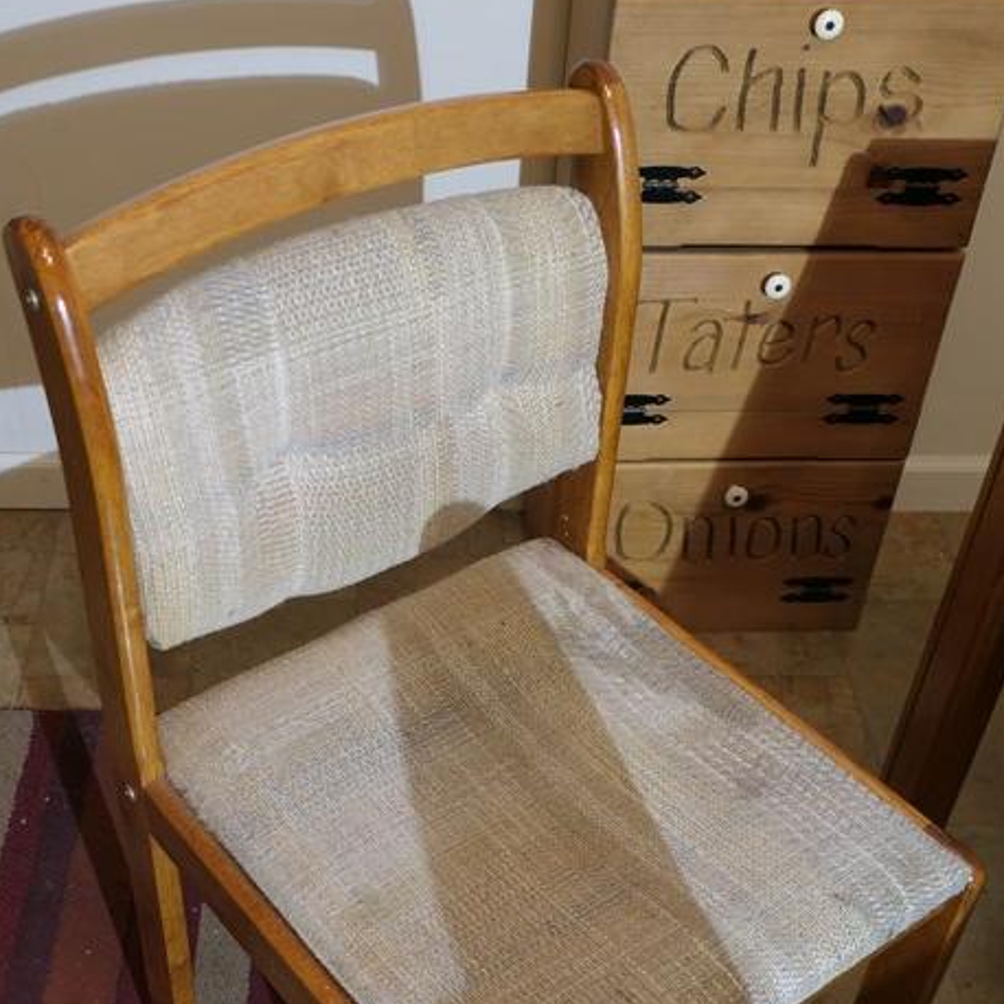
Input: Can you estimate how long the upholstered chair backrest is?
Output: 0.36 metres
Input: Which object has the greater depth, the upholstered chair backrest or the striped doormat?
Output: The striped doormat
